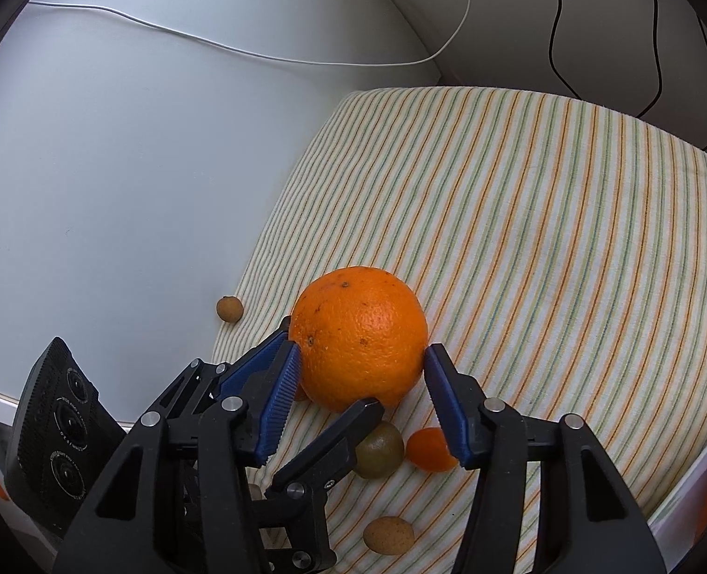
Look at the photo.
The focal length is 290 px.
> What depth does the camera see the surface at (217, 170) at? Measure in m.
approx. 0.213 m
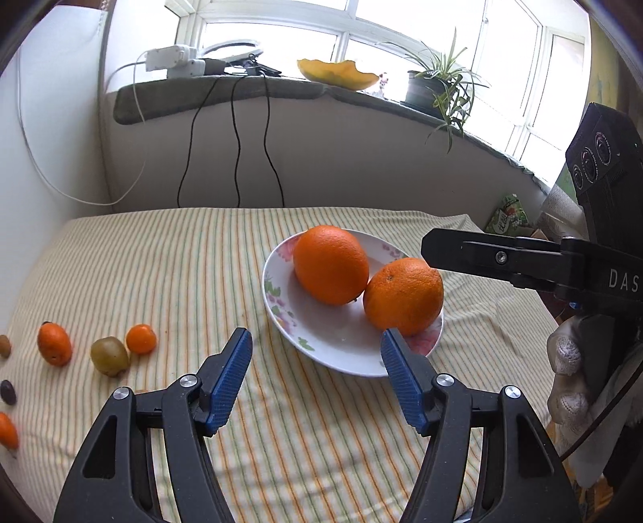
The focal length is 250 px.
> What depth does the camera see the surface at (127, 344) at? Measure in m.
approx. 0.152 m
